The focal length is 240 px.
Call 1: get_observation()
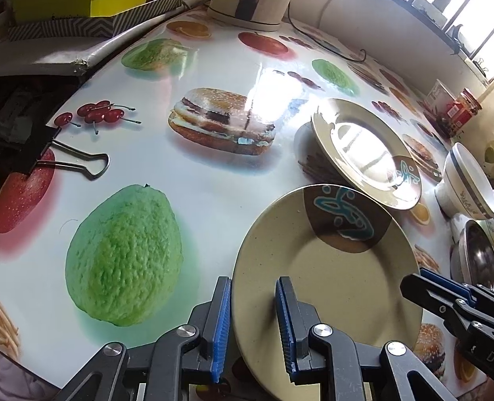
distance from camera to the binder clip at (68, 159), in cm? 14.8 centimeters.
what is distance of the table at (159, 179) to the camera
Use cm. 16.1 centimeters.
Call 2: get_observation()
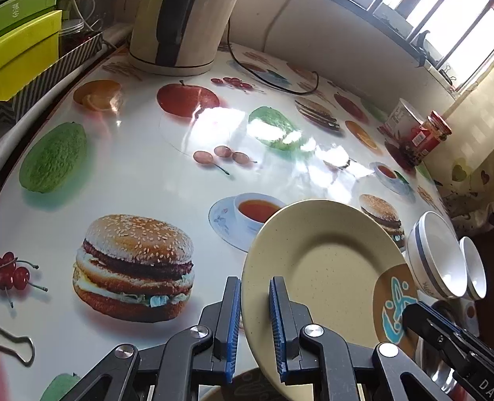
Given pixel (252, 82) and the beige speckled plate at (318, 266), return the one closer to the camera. The beige speckled plate at (318, 266).
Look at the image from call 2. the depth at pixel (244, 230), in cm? 21.3 centimeters.
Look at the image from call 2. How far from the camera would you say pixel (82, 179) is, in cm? 18.2 centimeters.
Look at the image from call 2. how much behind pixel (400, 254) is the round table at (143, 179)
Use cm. 3.9 centimeters.
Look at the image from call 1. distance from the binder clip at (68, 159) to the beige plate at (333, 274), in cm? 20.7 centimeters.
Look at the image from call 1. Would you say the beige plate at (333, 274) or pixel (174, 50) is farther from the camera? Pixel (174, 50).
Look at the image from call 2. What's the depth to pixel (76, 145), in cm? 19.6 centimeters.
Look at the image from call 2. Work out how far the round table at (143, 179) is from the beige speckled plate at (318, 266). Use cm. 16.2 centimeters.
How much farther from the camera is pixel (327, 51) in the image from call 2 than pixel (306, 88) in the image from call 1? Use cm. 22.4 centimeters.
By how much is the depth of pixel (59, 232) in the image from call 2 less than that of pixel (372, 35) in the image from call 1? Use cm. 35.0 centimeters.
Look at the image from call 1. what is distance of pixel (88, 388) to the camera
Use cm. 4.2 centimeters.
